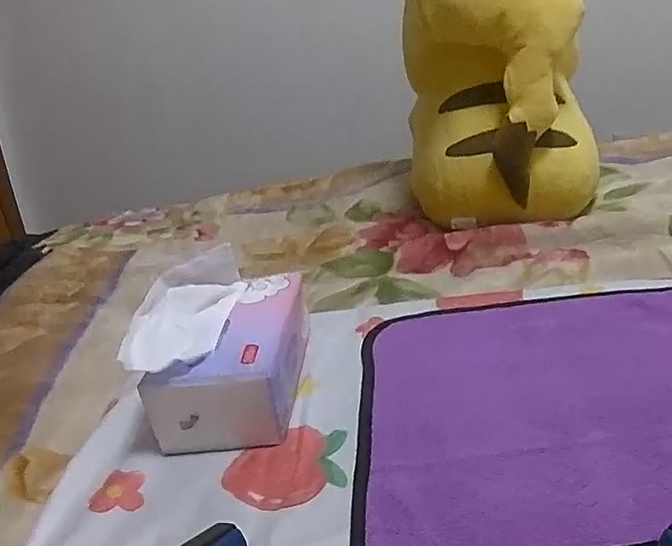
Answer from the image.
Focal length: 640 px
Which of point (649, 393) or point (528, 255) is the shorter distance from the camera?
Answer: point (649, 393)
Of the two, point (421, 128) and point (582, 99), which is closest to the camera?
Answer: point (421, 128)
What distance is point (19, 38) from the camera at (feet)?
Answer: 5.4
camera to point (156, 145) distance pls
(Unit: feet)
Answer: 5.8
